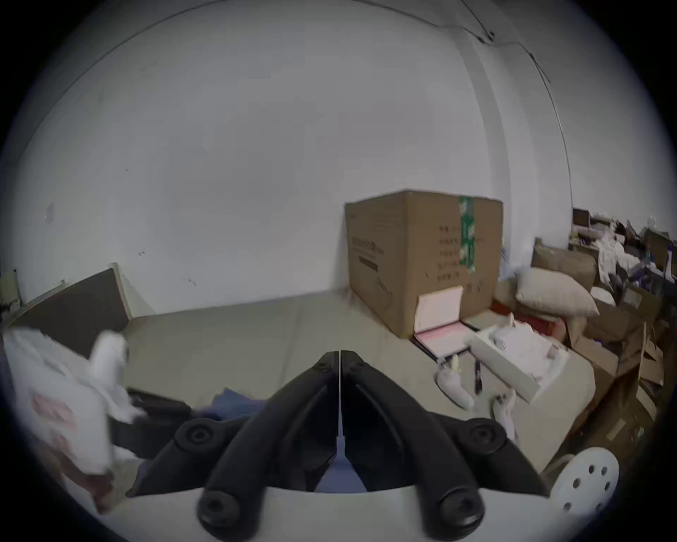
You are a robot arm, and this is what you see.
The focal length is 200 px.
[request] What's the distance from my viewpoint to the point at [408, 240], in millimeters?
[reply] 560
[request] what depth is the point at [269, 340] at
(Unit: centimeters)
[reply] 68
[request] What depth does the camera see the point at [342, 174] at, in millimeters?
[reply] 1031
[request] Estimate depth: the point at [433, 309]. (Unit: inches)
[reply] 25
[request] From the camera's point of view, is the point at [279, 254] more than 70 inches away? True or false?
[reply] False.
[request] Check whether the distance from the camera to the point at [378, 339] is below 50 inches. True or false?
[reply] True.
